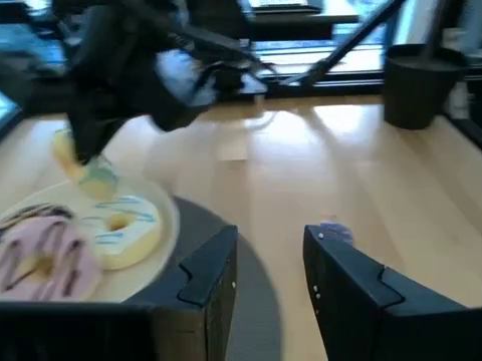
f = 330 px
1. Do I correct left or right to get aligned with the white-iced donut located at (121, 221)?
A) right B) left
B
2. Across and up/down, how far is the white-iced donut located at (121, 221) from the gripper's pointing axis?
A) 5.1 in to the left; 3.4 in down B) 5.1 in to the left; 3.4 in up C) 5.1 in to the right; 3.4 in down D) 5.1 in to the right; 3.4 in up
A
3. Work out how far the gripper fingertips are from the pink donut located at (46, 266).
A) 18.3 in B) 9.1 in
B
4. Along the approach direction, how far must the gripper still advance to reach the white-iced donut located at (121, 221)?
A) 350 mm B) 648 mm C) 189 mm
C
